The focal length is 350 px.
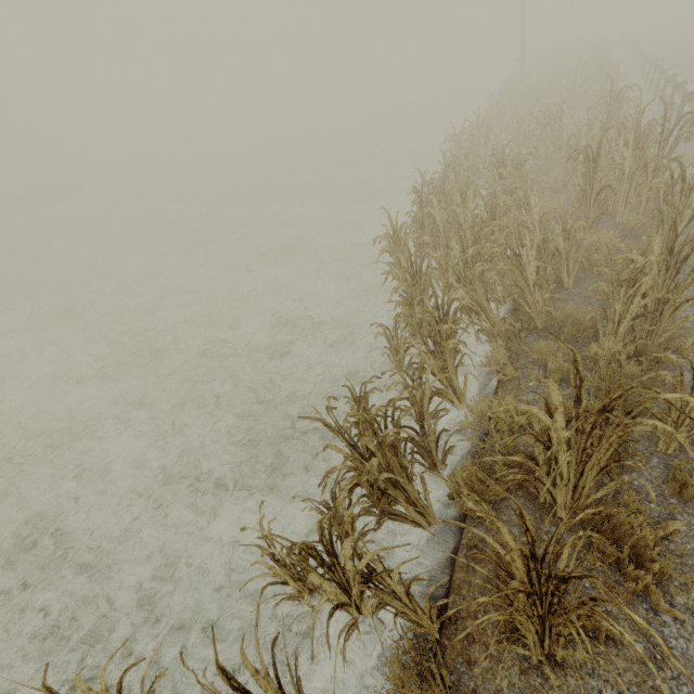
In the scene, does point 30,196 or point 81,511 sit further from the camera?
point 30,196

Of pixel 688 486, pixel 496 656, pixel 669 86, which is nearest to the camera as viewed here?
pixel 496 656

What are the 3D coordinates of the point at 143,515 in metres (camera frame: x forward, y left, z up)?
(4.83, 2.83, -2.35)

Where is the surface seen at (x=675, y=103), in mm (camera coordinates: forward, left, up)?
(12852, -12149, 9016)

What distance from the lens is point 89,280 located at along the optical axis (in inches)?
573

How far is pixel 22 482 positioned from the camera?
5945 millimetres

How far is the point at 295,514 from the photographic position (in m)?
4.30

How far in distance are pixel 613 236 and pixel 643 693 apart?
20.0 feet

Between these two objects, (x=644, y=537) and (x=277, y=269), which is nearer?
(x=644, y=537)

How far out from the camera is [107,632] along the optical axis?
376 cm

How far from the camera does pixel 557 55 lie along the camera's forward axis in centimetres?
2770

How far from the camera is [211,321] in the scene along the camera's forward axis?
9016 millimetres

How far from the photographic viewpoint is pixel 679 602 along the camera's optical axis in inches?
101

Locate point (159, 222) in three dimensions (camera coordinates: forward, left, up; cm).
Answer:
(2042, 1101, 731)

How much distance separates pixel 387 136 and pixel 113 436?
27.4m

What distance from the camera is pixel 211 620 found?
11.8 ft

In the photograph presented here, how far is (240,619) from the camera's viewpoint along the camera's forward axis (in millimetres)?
3551

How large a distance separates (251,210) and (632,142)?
50.9ft

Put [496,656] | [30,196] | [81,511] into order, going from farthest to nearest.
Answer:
[30,196]
[81,511]
[496,656]

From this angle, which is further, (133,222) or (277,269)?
(133,222)
